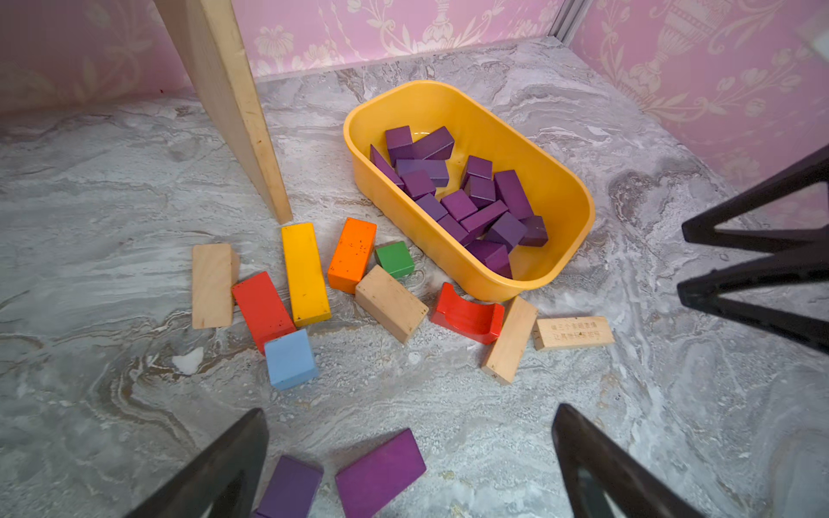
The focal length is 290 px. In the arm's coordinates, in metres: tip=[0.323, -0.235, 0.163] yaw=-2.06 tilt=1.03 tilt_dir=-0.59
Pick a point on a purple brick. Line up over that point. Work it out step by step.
Purple brick: pixel (375, 479)
Where the gripper would land: (376, 435)
Gap right in the picture ≈ -0.001 m
Gap up in the picture ≈ -0.024 m
Picture right, in the arm's axes = (cos(yaw), sin(yaw)) = (cos(-2.06), sin(-2.06)) = (-0.470, -0.883)
Picture up, in the arm's axes = (-sin(yaw), cos(yaw)) = (0.883, -0.470)
Move = gap right × picture right + gap up × picture up = -0.001 × (-0.470, -0.883) + (-0.024) × (0.883, -0.470) = (-0.021, 0.012) m
New position = tip + move = (0.323, -0.235) + (-0.021, 0.012) = (0.302, -0.223) m
Distance to move = √((-0.021)² + 0.012²) = 0.024 m
Lined up before moving (within 0.02 m)? 0.024 ≥ 0.02, so no
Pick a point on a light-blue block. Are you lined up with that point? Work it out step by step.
Light-blue block: pixel (289, 357)
Where the gripper would land: (376, 435)
Gap right in the picture ≈ -0.068 m
Gap up in the picture ≈ 0.045 m
Picture right, in the arm's axes = (cos(yaw), sin(yaw)) = (cos(-2.06), sin(-2.06)) = (-0.470, -0.883)
Picture up, in the arm's axes = (-sin(yaw), cos(yaw)) = (0.883, -0.470)
Move = gap right × picture right + gap up × picture up = -0.068 × (-0.470, -0.883) + 0.045 × (0.883, -0.470) = (0.072, 0.039) m
New position = tip + move = (0.323, -0.235) + (0.072, 0.039) = (0.395, -0.196) m
Distance to move = √(0.072² + 0.039²) = 0.082 m
Lined up (within 0.02 m)? 0.082 ≥ 0.02, so no
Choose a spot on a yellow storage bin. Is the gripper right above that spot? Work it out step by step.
Yellow storage bin: pixel (424, 105)
Where the gripper would land: (376, 435)
Gap right in the picture ≈ 0.034 m
Gap up in the picture ≈ 0.326 m
Picture right, in the arm's axes = (cos(yaw), sin(yaw)) = (cos(-2.06), sin(-2.06)) = (-0.470, -0.883)
Picture up, in the arm's axes = (-sin(yaw), cos(yaw)) = (0.883, -0.470)
Move = gap right × picture right + gap up × picture up = 0.034 × (-0.470, -0.883) + 0.326 × (0.883, -0.470) = (0.272, -0.183) m
New position = tip + move = (0.323, -0.235) + (0.272, -0.183) = (0.595, -0.418) m
Distance to move = √(0.272² + (-0.183)²) = 0.328 m
Lined up (within 0.02 m)? 0.328 ≥ 0.02, so no
